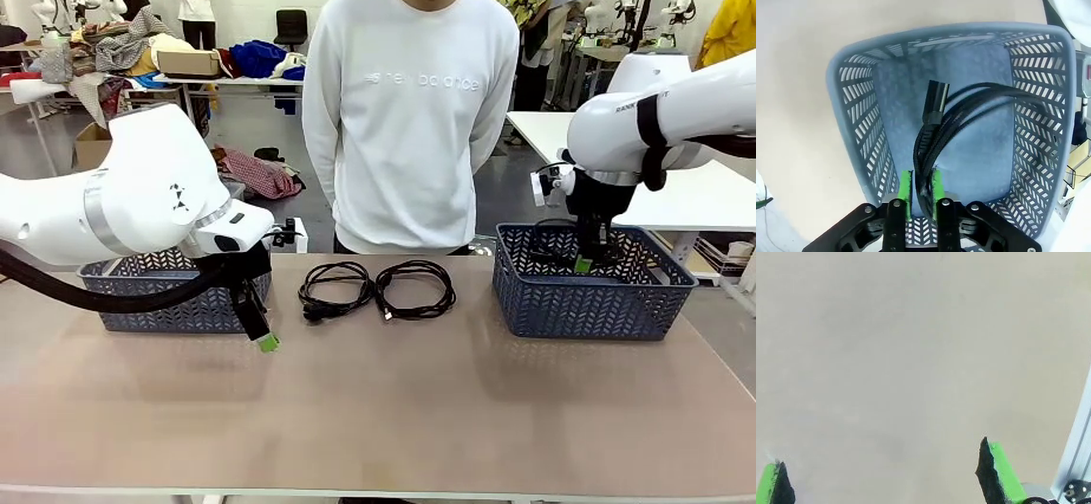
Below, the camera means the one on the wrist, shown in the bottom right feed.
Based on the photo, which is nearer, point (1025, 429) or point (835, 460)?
point (835, 460)

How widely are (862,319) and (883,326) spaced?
0.053 ft

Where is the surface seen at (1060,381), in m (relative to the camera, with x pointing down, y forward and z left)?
(0.003, 0.286, -0.119)

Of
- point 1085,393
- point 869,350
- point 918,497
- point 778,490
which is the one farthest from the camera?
point 1085,393

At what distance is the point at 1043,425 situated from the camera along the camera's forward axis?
288 mm

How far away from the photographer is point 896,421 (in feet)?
0.86

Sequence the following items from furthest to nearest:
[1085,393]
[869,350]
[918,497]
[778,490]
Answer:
1. [1085,393]
2. [918,497]
3. [869,350]
4. [778,490]

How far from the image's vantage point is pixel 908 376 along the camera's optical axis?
0.26 meters

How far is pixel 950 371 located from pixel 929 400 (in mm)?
28

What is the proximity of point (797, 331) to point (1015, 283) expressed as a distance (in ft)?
0.57

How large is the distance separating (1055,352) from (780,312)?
0.22 metres

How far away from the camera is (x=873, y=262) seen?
243mm

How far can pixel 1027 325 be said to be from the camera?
0.896ft

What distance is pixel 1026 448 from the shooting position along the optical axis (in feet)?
0.94

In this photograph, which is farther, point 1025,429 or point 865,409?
point 1025,429

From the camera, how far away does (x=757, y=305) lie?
23.1cm

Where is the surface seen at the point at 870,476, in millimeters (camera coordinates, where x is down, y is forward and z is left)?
(77, 264, 41)

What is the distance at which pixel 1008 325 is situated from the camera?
0.885 feet

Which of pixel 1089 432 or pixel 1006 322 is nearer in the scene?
pixel 1006 322

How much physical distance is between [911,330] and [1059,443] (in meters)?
0.17

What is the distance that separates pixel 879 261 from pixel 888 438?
0.440ft

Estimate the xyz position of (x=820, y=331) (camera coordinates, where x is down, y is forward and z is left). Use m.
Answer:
(-0.034, 0.243, 0.075)

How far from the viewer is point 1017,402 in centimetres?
28.0
